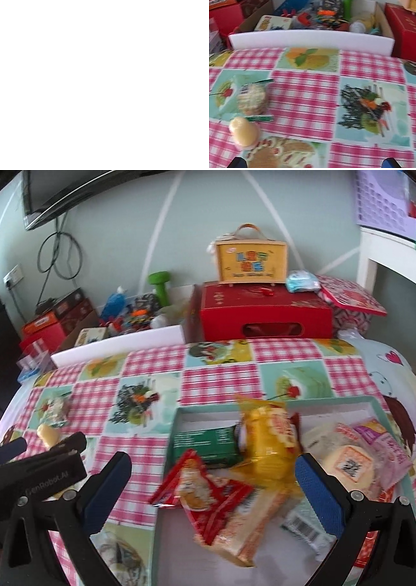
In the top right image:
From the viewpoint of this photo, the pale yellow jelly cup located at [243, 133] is 0.200 metres away.
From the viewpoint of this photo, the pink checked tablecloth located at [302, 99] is 0.265 metres away.
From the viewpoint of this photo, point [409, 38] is 0.359 metres away.
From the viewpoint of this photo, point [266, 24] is 0.476 metres away.
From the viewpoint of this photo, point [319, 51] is 0.345 metres away.
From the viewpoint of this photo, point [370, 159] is 0.190 metres away.
